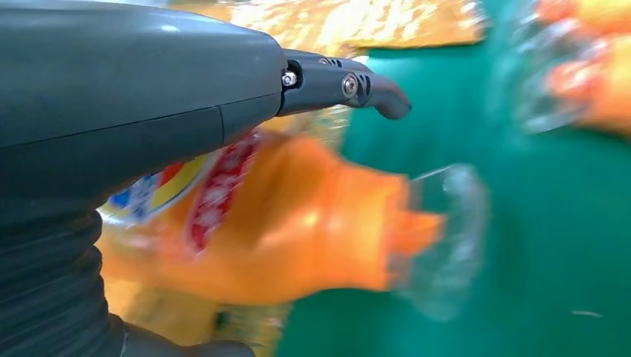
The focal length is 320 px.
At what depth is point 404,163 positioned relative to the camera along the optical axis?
21.8 cm

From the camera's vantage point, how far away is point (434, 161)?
215 millimetres

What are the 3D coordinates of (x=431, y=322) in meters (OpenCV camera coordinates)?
(0.054, 0.066, 0.149)

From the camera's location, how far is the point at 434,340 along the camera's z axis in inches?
5.66

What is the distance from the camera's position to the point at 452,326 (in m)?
0.147

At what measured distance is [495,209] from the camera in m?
0.184

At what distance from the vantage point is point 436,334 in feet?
0.478

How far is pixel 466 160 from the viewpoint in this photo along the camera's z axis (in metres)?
0.212

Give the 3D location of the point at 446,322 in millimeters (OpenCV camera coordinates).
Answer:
(61, 65, 148)

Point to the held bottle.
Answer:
[298, 224]

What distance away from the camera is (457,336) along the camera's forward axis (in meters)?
0.144
